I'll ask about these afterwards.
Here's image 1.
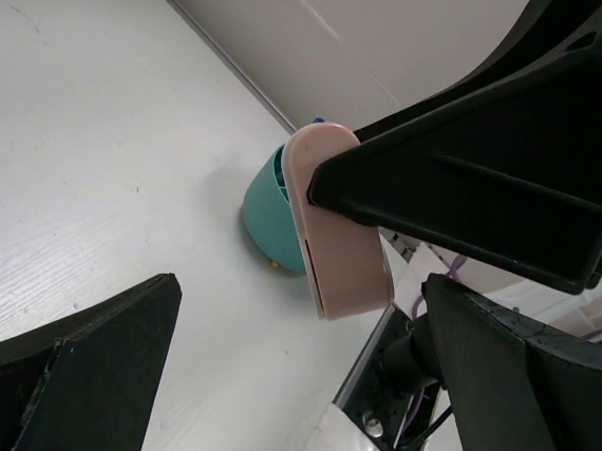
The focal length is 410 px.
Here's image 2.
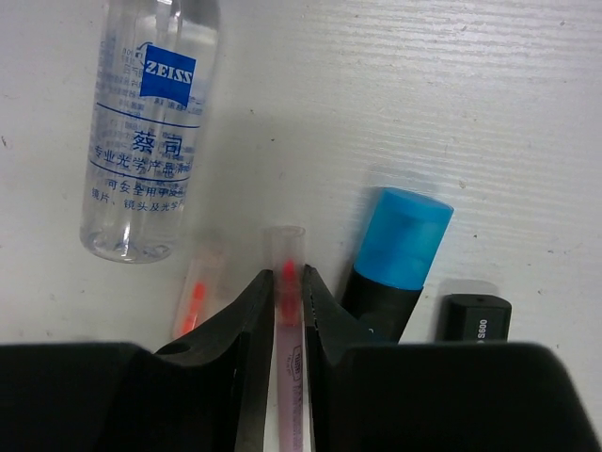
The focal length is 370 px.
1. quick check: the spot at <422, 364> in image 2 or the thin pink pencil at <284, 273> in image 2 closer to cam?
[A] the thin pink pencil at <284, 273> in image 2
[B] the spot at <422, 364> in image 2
[B]
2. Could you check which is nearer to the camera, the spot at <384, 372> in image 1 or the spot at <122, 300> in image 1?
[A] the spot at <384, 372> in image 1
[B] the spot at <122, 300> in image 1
[B]
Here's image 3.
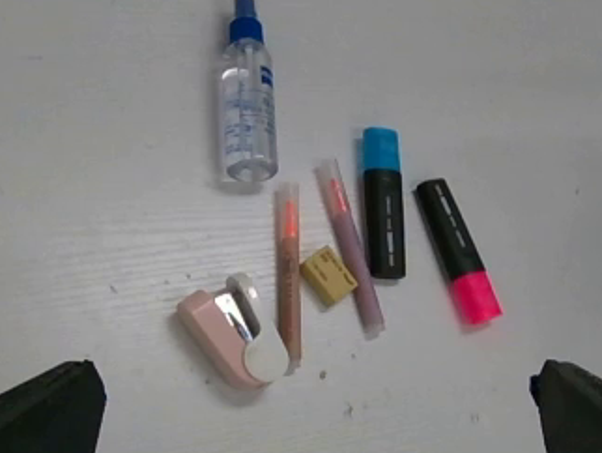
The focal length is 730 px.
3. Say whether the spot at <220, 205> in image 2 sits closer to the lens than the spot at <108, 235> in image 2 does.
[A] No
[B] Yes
[A]
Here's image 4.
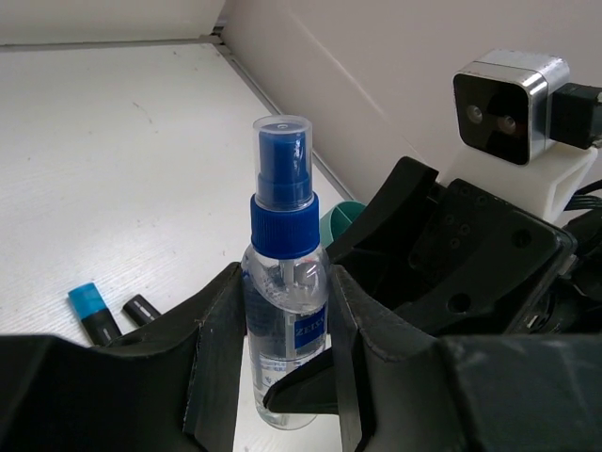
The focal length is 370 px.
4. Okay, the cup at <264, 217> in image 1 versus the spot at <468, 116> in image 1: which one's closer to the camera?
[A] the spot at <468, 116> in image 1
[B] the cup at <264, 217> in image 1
[A]
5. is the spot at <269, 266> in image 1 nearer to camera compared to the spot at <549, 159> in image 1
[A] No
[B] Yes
[A]
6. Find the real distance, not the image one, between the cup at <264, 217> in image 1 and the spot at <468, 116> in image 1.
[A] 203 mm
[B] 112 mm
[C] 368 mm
[C]
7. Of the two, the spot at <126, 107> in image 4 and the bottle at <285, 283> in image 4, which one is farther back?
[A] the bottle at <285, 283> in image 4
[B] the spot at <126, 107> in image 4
[B]
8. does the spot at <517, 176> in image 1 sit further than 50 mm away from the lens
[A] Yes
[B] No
[A]
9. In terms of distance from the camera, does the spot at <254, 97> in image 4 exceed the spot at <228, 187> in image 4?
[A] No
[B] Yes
[B]
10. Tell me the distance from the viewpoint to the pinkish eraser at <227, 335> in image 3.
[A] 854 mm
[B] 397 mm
[B]
